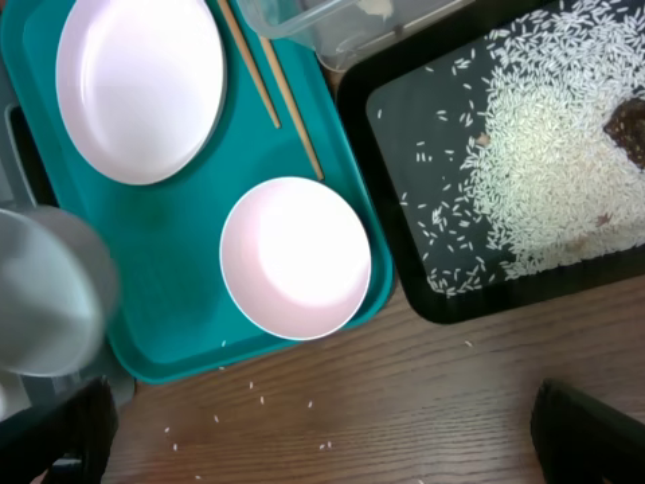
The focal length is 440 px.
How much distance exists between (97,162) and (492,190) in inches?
13.74

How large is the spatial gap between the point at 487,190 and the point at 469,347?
118 millimetres

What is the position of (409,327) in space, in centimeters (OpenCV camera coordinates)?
(6.8, 6.7, 34.2)

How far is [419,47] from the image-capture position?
0.301 meters

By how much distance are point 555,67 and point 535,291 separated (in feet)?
0.482

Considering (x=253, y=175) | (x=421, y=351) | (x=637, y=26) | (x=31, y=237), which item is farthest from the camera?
(x=253, y=175)

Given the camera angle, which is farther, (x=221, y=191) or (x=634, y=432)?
(x=221, y=191)

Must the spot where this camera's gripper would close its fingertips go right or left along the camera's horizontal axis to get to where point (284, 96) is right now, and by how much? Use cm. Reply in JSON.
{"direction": "left", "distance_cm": 3.0}

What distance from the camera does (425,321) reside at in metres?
0.337

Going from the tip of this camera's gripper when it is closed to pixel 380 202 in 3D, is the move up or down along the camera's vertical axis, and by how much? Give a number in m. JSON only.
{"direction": "up", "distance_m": 0.064}

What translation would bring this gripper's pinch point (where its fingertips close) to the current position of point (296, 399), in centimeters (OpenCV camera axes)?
(-2.3, 10.7, 29.6)

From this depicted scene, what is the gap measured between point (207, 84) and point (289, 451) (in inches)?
13.15

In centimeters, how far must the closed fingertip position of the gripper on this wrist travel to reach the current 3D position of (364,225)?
24.8

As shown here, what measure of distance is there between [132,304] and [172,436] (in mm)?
143

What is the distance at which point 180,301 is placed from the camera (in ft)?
1.376

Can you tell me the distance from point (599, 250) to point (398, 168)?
14.6 centimetres

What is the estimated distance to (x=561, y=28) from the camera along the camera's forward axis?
10.87 inches

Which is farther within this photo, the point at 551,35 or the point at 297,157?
the point at 297,157

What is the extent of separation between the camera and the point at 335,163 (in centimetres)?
34.2

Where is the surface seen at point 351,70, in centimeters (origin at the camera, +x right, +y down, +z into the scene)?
(2.1, -12.3, 31.2)

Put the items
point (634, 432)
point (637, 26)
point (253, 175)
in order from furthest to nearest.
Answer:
point (253, 175) → point (637, 26) → point (634, 432)

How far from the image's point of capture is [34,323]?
327mm

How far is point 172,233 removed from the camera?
1.346 feet

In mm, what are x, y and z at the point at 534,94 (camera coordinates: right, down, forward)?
(140, -97, 287)

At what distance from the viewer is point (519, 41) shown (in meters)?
0.286

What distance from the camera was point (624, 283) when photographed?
0.932ft

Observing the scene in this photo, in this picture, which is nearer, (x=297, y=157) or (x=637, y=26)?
(x=637, y=26)
